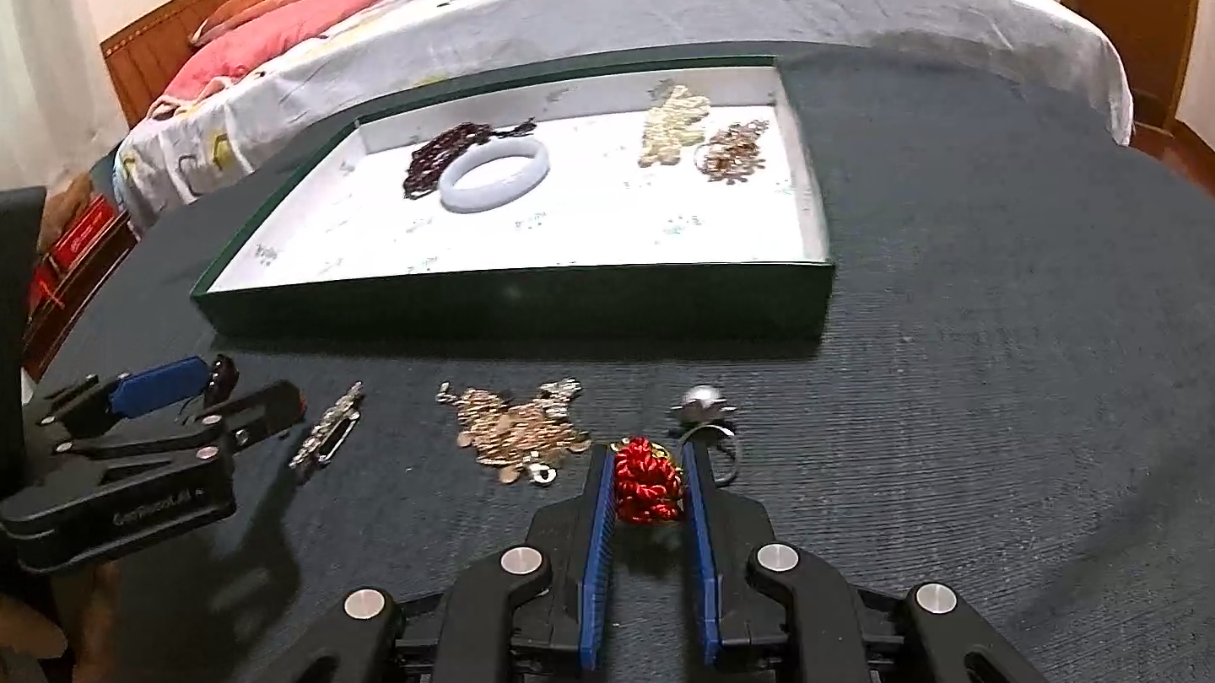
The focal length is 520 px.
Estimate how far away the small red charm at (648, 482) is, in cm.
12.1
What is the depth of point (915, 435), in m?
0.15
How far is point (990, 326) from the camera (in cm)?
17.0
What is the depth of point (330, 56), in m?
0.57
